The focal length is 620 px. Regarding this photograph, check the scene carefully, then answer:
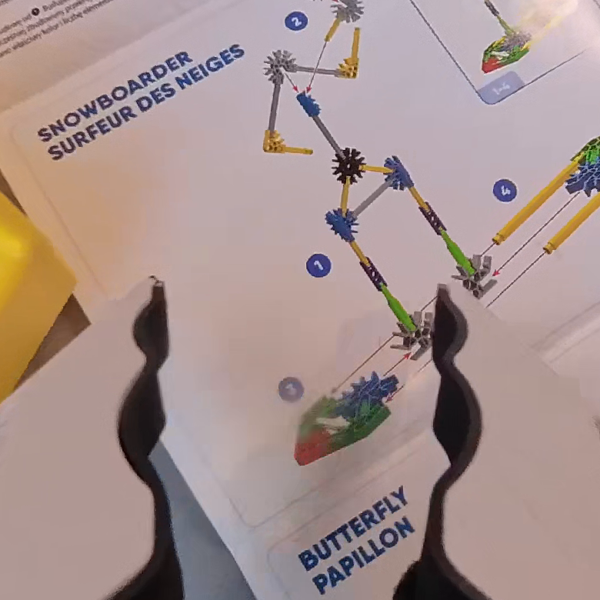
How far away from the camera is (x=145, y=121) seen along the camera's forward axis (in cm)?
19.0

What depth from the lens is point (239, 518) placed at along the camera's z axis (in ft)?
0.53

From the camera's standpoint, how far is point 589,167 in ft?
0.62

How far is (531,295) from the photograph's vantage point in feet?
0.58

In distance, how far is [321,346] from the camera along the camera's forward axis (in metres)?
0.17

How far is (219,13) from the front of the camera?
0.20 meters

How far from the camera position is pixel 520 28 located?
20.1 centimetres

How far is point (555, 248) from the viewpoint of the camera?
0.596 ft
